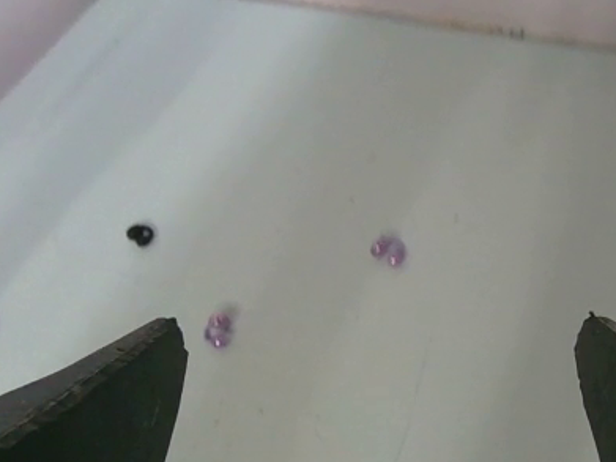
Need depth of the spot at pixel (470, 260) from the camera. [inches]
Looks like 22.2 inches.
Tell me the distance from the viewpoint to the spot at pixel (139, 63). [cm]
Estimated at 86.6 centimetres.
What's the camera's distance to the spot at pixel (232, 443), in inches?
Close to 21.0 inches.
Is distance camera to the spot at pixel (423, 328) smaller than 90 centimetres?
Yep
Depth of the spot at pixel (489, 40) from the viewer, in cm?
That's 71.1 centimetres.
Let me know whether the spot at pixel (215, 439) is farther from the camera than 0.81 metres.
Nope
